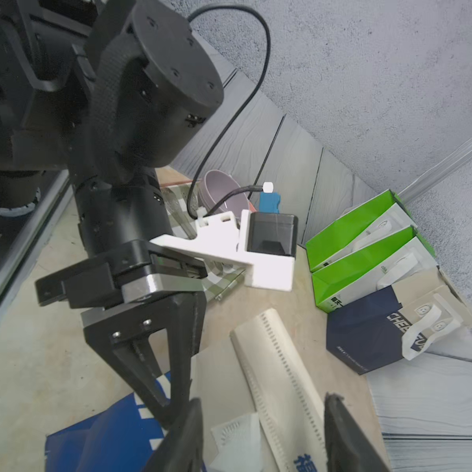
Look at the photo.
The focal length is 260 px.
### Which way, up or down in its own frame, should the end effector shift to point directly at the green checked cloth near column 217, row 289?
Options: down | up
down

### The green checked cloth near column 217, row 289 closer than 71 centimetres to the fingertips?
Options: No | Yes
Yes

